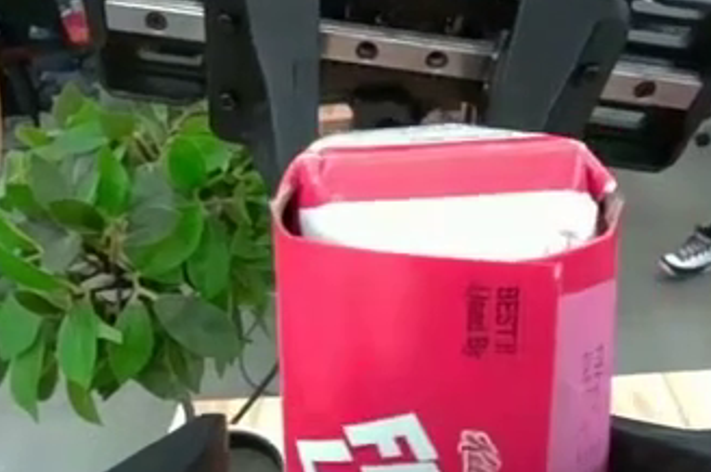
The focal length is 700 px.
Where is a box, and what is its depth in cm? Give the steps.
Pixel: (447, 466)
Edges: (282, 414), (610, 414)
Span in pixels = 610 − 282 = 328 px
Physical span ≈ 3.9 cm
Distance = focal length × physical span ÷ span in pixels = 700 × 3.9 ÷ 328 = 8.3 cm
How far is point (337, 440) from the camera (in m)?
0.084
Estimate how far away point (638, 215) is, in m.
3.051
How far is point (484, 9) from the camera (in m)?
0.210
